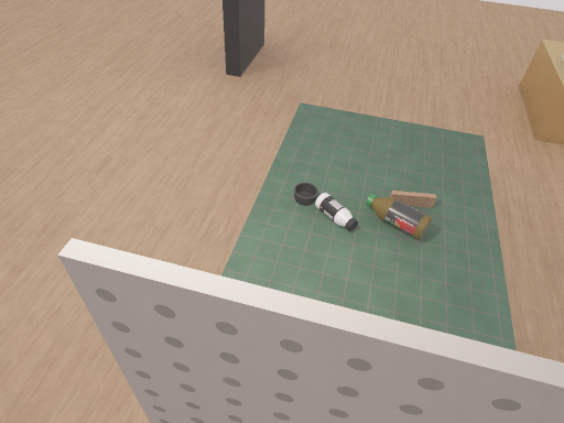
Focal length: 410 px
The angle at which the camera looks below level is 45°.
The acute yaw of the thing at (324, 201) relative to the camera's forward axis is 42°.
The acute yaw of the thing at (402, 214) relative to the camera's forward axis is 54°.
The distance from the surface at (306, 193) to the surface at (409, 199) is 25cm.
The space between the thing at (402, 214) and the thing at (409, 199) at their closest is 2cm.
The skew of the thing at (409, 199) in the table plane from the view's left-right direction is 5°.
